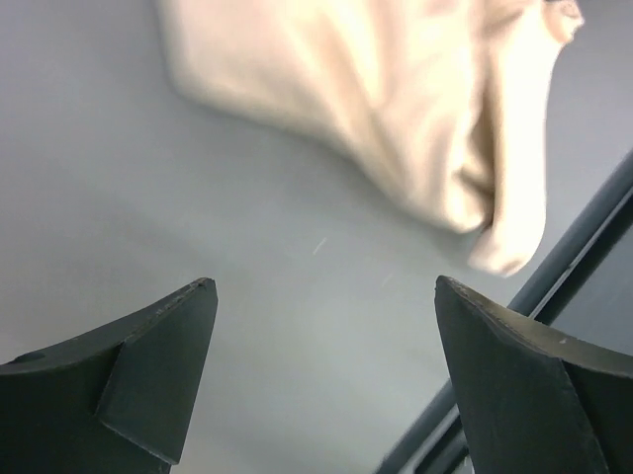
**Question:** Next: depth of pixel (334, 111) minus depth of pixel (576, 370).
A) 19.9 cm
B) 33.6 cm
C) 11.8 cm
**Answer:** C

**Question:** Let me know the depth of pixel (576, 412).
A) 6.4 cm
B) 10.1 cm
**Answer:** A

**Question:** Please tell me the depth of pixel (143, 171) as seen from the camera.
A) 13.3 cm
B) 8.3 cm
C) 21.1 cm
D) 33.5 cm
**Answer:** C

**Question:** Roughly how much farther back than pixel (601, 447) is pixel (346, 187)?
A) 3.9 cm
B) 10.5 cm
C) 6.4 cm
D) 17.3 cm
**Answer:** D

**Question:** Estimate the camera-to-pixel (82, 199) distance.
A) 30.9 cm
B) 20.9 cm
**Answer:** B

